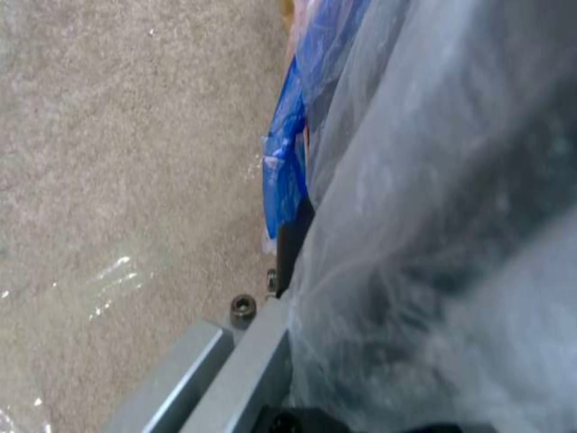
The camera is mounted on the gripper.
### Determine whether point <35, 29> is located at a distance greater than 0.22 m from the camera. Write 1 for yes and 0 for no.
1

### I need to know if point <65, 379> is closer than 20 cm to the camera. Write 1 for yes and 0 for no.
0

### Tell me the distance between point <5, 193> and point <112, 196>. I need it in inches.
4.3

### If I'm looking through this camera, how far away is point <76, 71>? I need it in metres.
0.343

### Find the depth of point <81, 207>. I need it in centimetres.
31.0

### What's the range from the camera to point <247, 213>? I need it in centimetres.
33.0

